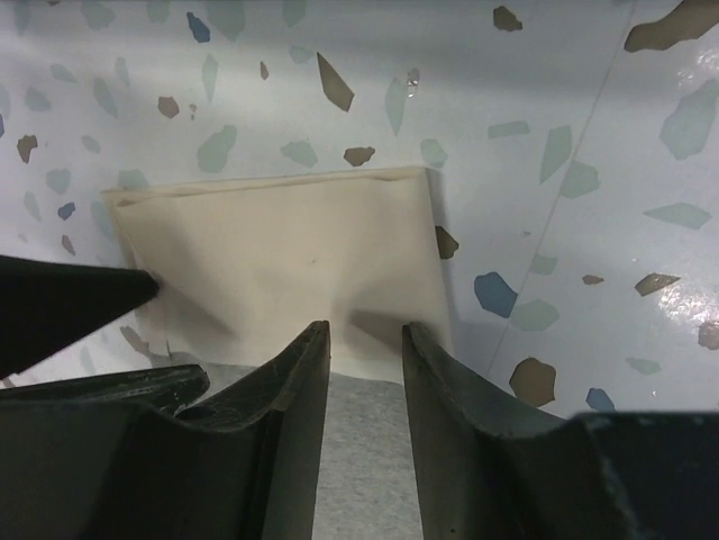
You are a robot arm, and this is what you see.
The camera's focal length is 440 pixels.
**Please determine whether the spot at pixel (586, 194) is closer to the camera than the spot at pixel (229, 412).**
No.

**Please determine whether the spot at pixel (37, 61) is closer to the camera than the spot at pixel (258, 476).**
No.

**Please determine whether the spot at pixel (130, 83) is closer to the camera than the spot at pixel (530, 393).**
No.

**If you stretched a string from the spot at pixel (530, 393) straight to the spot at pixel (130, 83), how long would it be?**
Around 0.184 meters.

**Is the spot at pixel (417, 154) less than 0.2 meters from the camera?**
Yes.

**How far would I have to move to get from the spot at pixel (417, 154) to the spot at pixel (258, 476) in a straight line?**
Around 0.098 meters.

